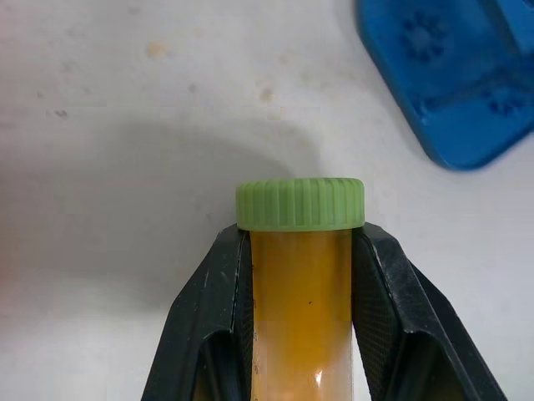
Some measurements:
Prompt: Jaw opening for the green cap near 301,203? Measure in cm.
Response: 1.3 cm

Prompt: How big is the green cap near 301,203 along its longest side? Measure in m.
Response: 0.034 m

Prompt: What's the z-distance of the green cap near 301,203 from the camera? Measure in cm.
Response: 7.9 cm

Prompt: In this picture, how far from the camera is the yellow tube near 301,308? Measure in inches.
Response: 3.3 in

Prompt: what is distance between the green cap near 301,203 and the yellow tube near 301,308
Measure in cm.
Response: 2.7 cm

